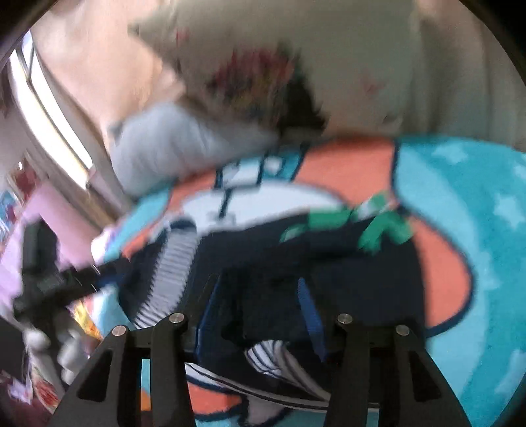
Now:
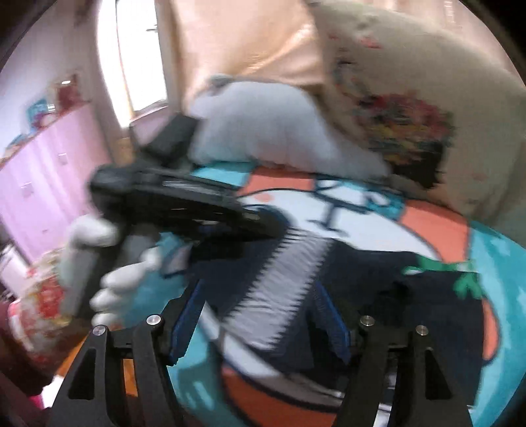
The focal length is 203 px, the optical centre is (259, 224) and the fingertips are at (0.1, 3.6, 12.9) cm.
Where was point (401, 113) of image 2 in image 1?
[239, 77]
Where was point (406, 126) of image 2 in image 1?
[255, 84]
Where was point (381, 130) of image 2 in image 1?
[243, 98]
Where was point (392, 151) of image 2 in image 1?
[262, 111]
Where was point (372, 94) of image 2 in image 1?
[209, 74]
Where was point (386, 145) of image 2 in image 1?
[254, 109]
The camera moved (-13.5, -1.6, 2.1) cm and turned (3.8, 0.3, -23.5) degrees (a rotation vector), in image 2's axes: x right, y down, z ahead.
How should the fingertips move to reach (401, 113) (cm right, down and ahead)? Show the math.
In image 1: (239, 77)
Lens distortion: too large to triangulate
Depth by eye ≈ 18.3 cm
Right of the camera ≈ 18.4 cm
Down from the camera ≈ -14.4 cm
From the fingertips = (right, down, depth) − fingertips = (18.4, -14.4, 18.3) − (0.1, 3.6, 12.9) = (18.3, -18.0, 5.4) cm
Would the fingertips close on that exact spot? no
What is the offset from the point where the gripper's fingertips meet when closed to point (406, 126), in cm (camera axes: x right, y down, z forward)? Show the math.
In image 1: (255, 84)
Lens distortion: too large to triangulate
Depth by eye ≈ 19.1 cm
Right of the camera ≈ 19.5 cm
Down from the camera ≈ -12.9 cm
From the fingertips = (right, down, depth) − fingertips = (19.5, -12.9, 19.1) − (0.1, 3.6, 12.9) = (19.4, -16.5, 6.2) cm
Would the fingertips close on that exact spot? no
